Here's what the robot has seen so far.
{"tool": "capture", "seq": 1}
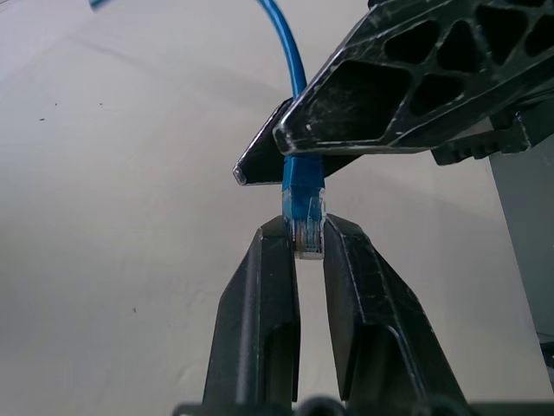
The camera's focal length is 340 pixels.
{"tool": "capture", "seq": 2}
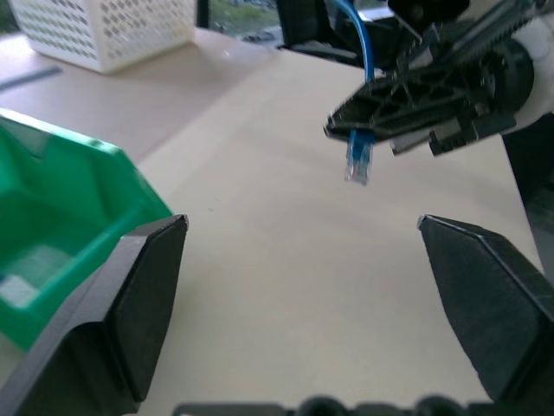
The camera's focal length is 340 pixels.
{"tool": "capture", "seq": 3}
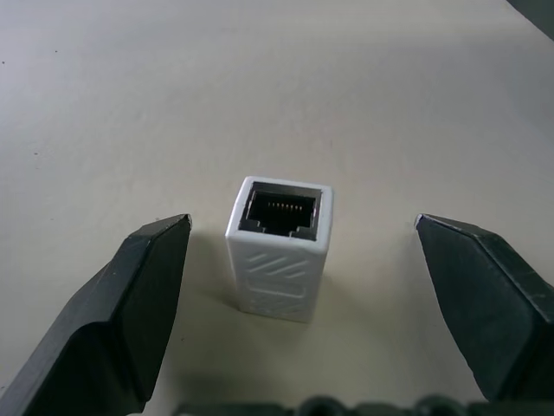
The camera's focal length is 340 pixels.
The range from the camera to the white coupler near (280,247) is 0.08 metres.
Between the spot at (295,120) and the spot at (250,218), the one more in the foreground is the spot at (250,218).
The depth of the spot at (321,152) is 0.14 metres.
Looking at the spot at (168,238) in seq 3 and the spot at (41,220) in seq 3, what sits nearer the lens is the spot at (168,238) in seq 3.
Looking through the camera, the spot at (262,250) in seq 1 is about 0.07 metres away.
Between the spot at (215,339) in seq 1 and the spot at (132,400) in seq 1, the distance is 0.10 metres.
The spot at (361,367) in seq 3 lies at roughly 0.09 metres from the camera.
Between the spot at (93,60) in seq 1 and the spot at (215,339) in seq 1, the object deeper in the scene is the spot at (93,60) in seq 1.
